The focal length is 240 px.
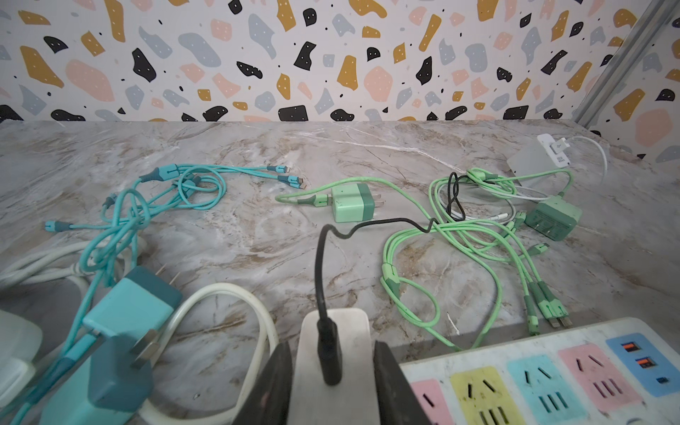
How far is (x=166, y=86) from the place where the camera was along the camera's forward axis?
42.2 cm

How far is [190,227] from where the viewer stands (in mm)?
264

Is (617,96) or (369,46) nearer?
(369,46)

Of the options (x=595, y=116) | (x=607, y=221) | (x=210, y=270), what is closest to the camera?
(x=210, y=270)

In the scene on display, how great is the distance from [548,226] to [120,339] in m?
0.41

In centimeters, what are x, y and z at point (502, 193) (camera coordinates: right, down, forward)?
(22.0, -3.3, 31.4)

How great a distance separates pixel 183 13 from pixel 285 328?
45.9 cm

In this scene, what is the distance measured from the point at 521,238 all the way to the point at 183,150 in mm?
481

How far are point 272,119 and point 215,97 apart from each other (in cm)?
10.6

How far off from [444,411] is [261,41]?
1.655 feet

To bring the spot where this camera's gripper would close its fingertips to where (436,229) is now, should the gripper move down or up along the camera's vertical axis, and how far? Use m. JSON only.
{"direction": "up", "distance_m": 0.041}

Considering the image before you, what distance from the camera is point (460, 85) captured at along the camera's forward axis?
490mm

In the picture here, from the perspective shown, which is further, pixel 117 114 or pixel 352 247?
pixel 117 114

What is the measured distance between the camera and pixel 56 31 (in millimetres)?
356

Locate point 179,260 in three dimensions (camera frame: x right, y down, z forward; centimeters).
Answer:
(-15.4, 3.7, 23.4)

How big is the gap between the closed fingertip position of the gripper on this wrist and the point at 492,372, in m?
0.12

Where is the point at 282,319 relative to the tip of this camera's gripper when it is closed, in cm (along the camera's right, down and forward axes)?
(-4.5, 2.7, 10.6)

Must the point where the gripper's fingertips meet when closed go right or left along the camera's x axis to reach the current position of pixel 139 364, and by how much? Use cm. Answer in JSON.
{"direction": "left", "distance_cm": 12.0}

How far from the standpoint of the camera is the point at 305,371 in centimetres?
8.9

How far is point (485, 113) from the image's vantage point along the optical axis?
535 millimetres

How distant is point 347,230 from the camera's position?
274mm

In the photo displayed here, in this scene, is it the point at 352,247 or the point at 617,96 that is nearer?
the point at 352,247

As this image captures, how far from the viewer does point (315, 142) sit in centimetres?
41.2

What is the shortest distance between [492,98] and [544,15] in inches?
5.34

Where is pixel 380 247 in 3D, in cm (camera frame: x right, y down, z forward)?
(4.8, 2.8, 26.1)

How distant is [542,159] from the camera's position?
321mm

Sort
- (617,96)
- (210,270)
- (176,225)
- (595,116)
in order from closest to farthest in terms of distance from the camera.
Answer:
(210,270)
(176,225)
(617,96)
(595,116)
